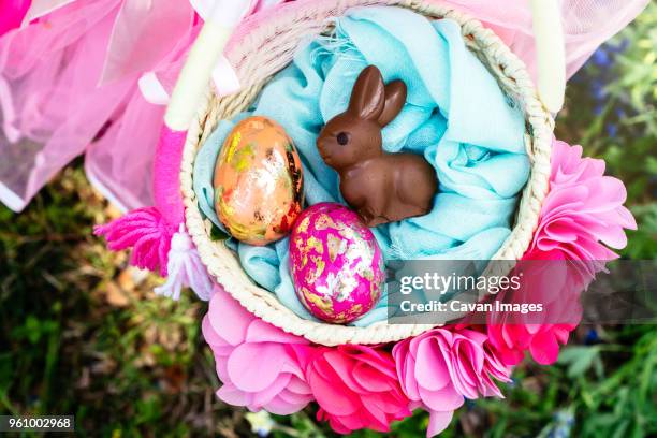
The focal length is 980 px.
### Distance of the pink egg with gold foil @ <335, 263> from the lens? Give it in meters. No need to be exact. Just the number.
0.45

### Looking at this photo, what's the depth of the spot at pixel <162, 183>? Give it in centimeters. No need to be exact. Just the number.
46

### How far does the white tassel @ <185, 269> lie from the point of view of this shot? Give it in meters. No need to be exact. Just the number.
0.46

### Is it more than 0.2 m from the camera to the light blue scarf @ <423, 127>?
yep

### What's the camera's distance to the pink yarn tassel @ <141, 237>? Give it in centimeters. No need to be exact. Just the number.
46

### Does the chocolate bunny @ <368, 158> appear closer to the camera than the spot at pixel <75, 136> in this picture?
yep

